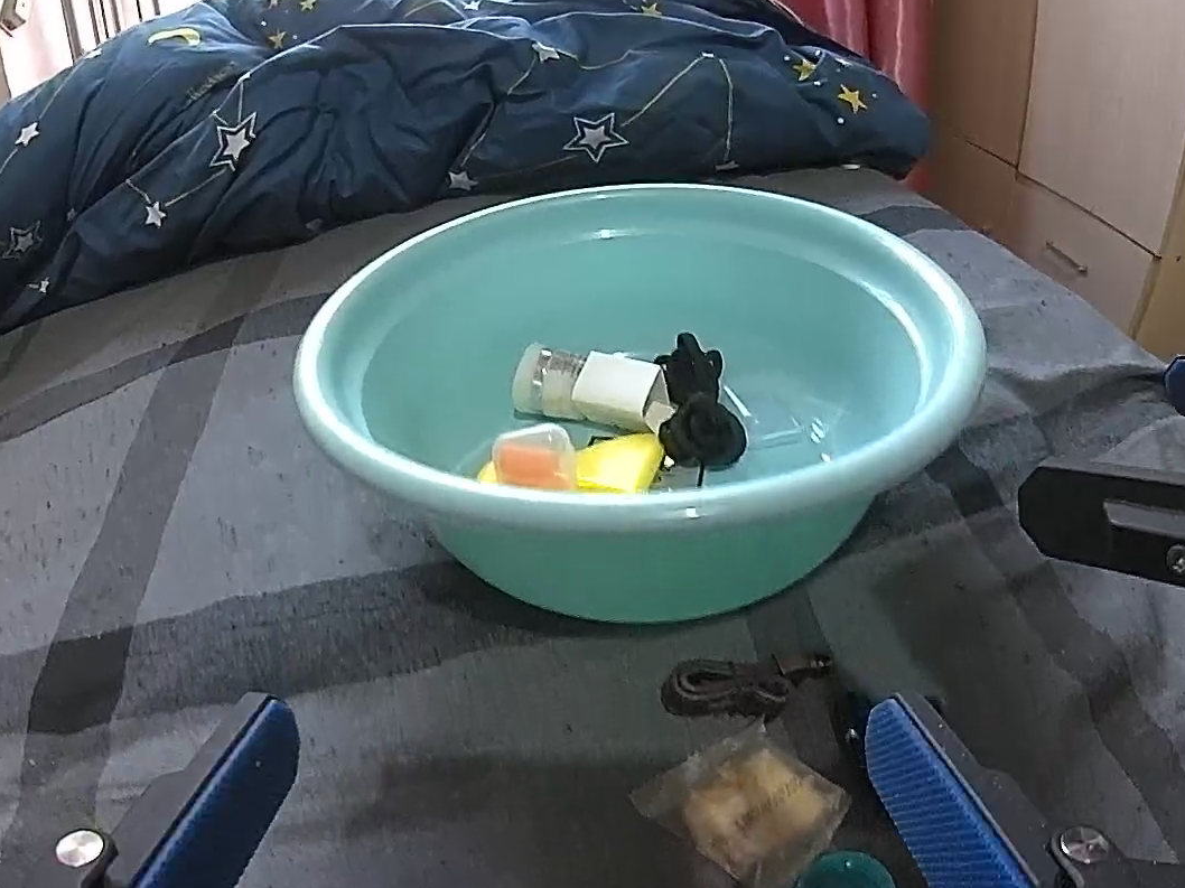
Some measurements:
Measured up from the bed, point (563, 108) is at 0.089 m.
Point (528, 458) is 0.025 m above the bed.
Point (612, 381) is 0.023 m above the bed.
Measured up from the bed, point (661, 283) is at 0.038 m.
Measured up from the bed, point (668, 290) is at 0.035 m.
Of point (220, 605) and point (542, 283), point (542, 283) is higher.
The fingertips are 0.092 m off the bed.
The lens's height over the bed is 0.207 m.
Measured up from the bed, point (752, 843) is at 0.017 m.
